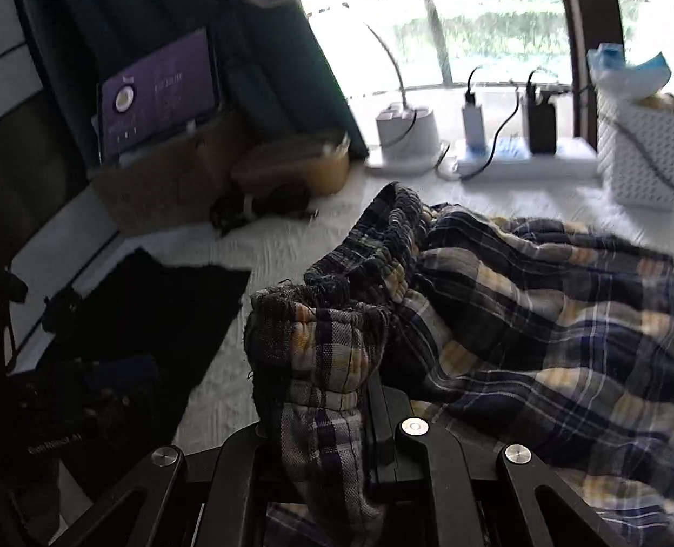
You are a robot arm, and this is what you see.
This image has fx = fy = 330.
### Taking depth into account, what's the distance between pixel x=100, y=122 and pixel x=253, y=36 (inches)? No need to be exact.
~12 inches

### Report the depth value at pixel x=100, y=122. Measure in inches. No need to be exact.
~16 inches

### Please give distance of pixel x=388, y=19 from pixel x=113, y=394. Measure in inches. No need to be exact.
~77 inches

